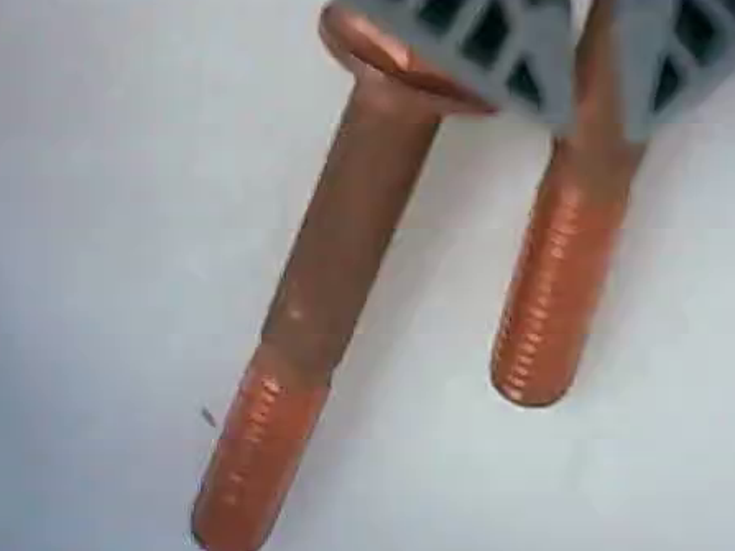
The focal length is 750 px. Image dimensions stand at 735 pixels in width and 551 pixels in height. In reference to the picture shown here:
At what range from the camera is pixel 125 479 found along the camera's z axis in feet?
0.501

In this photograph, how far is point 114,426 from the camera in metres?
0.155

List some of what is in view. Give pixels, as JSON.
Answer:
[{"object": "loose bolt", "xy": [326, 267]}, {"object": "held bolt", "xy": [558, 267]}]

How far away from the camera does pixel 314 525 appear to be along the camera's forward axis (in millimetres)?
157

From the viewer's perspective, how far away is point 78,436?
0.153 m

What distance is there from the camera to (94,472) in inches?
5.98

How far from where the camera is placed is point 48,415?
153mm
